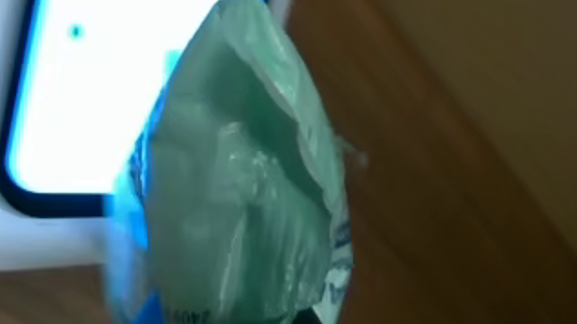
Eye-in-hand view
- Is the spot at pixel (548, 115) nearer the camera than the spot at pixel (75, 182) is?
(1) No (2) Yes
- 1
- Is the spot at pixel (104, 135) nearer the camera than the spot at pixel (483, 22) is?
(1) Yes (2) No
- 1
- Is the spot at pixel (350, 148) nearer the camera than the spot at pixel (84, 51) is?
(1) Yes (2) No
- 2
